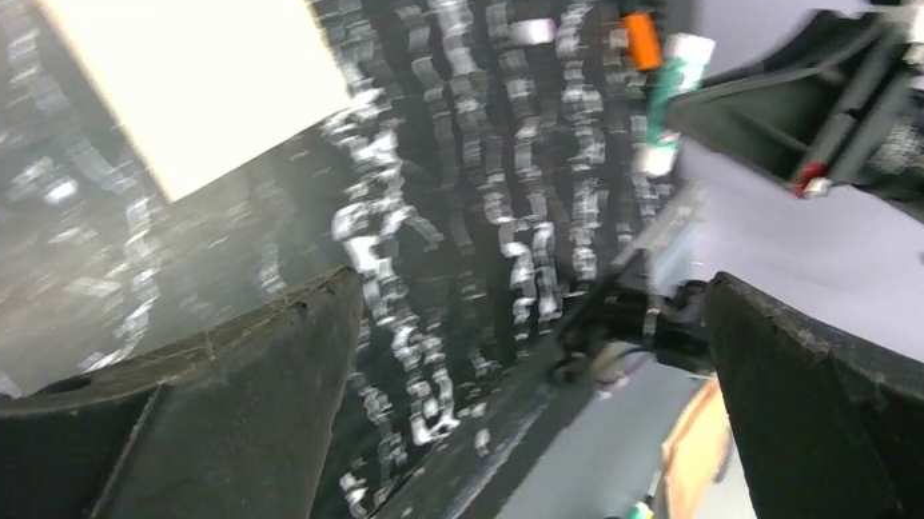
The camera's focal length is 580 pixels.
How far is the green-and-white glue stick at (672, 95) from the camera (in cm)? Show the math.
Real span ~ 7.7 cm
Edge pixels: (647, 173), (693, 35)
Span in pixels = sqrt((693 - 647)**2 + (173 - 35)**2) = 145 px
Depth = focal length * real span / span in pixels = 580 * 7.7 / 145 = 30.8 cm
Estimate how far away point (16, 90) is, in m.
0.228
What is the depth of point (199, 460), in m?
0.077
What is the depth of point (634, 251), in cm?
71.9
